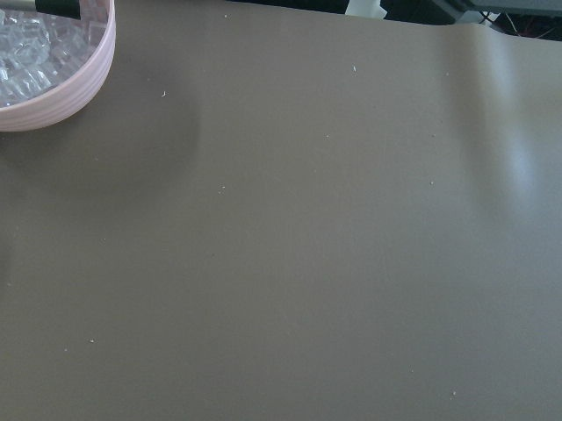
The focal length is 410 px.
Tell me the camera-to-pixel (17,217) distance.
Around 15.0 in.
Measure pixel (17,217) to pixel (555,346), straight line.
Around 21.3 in.
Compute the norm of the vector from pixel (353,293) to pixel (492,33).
Around 15.0 in.
